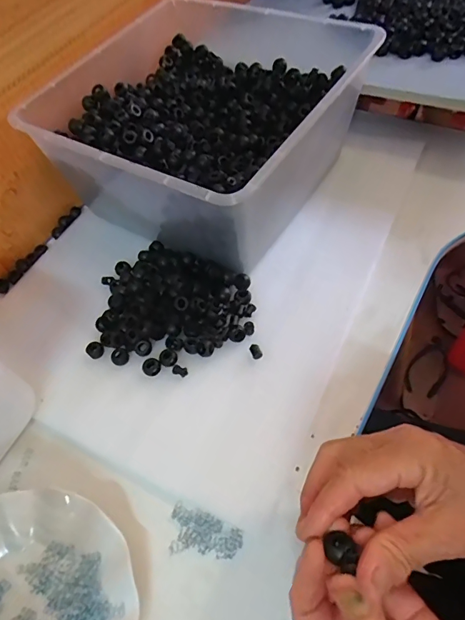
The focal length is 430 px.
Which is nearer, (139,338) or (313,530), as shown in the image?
(313,530)

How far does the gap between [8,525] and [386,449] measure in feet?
1.028

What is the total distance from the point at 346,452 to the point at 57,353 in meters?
0.311

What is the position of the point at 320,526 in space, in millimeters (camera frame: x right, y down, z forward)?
(51, 125, 243)

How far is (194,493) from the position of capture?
35.7 centimetres

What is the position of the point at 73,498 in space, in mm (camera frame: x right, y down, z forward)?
(-134, 159, 353)

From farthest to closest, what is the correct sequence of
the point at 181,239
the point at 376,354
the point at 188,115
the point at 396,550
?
the point at 188,115 > the point at 181,239 > the point at 376,354 > the point at 396,550

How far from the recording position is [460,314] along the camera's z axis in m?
1.150

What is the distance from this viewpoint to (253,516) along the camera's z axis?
344 mm

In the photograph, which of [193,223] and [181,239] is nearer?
[193,223]

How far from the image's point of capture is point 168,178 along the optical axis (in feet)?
1.186

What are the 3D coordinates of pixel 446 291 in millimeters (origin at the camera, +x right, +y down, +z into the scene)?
(590, -50, 1187)

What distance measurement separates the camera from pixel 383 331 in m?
0.430

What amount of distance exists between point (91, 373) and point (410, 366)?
34.05 inches

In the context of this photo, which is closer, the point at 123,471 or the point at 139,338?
the point at 123,471

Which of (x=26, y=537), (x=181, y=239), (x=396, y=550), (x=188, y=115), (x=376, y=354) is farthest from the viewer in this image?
(x=188, y=115)

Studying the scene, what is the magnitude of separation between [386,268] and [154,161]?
0.919ft

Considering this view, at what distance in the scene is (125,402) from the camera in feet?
1.347

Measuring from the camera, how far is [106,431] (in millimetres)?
399

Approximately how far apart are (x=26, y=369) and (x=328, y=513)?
13.21 inches

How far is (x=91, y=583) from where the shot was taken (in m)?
0.323

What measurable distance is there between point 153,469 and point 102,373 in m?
0.112

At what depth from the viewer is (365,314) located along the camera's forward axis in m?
0.439
